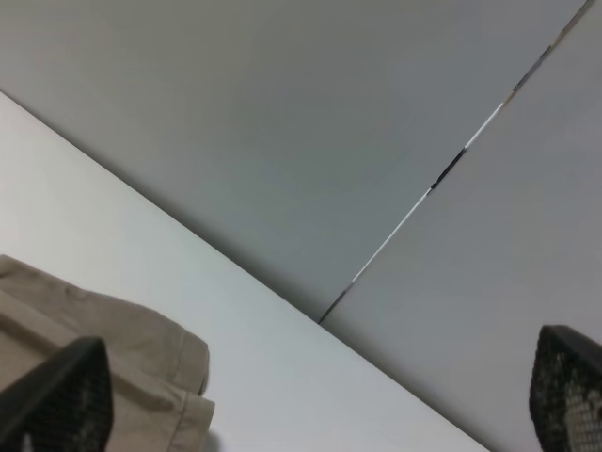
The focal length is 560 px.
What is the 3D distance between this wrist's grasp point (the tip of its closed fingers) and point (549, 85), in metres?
0.32

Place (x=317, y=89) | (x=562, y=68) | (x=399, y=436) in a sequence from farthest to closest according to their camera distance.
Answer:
1. (x=399, y=436)
2. (x=317, y=89)
3. (x=562, y=68)

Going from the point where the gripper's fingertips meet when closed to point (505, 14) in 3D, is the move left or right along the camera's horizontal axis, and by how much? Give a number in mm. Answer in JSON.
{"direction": "right", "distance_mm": 123}

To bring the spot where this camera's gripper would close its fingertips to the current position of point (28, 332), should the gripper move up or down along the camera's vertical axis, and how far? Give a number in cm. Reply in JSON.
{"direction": "down", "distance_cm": 4.1}

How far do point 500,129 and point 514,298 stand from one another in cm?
14.5

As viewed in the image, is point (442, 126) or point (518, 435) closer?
point (442, 126)

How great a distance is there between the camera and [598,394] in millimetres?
97

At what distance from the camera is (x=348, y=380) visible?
514mm

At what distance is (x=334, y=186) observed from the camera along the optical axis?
465 millimetres

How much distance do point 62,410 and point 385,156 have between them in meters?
0.36

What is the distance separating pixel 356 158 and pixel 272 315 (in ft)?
0.56

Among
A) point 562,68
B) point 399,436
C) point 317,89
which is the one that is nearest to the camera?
point 562,68

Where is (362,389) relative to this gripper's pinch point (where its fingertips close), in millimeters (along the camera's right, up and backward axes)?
(53, -114, -395)

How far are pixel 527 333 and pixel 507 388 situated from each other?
6.6 cm

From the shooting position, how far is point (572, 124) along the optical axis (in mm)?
373

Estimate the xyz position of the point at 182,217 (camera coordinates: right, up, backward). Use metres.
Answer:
(-0.114, 0.012, -0.554)

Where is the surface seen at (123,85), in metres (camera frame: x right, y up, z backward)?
(-0.152, 0.126, -0.497)

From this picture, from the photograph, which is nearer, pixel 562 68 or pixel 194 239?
pixel 562 68

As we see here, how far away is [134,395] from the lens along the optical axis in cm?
40.2

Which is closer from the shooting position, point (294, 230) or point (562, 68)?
point (562, 68)

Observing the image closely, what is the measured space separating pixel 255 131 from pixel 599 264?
28.0cm

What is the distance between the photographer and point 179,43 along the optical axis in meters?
0.45

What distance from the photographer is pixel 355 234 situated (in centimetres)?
48.3

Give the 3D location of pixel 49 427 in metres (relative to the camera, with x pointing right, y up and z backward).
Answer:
(-0.040, -0.032, -0.093)

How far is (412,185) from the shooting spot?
438 mm

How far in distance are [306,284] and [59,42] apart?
0.31 metres

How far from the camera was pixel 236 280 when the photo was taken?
1.740 feet
